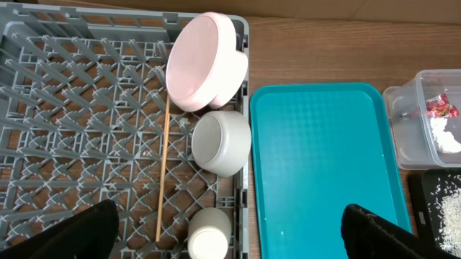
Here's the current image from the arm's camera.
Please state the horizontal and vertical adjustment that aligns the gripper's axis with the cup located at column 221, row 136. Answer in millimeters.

Left: 15 mm and down: 96 mm

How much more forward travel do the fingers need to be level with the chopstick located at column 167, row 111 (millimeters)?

371 mm

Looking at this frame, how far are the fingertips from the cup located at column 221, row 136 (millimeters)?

270 mm

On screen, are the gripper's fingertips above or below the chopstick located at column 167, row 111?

Below

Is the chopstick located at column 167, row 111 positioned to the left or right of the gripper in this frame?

Left

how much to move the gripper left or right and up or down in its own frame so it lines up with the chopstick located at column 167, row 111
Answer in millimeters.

Left: 130 mm and down: 101 mm

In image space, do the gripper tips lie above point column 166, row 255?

Yes

